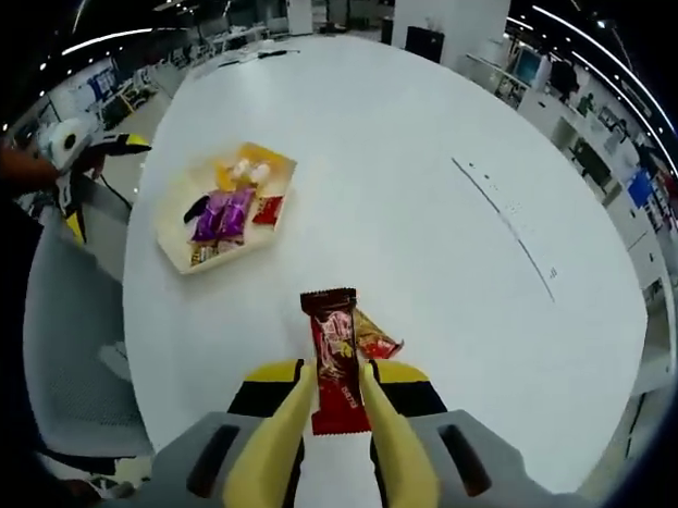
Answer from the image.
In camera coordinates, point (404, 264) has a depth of 25.1 centimeters.
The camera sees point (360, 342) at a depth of 19.9 centimeters.
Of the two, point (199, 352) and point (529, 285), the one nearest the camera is point (199, 352).
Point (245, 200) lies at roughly 26.6 centimeters from the camera.
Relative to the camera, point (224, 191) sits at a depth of 27.8 centimeters.
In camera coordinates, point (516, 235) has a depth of 27.4 centimeters.
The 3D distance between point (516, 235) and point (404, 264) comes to 20.3 centimeters.
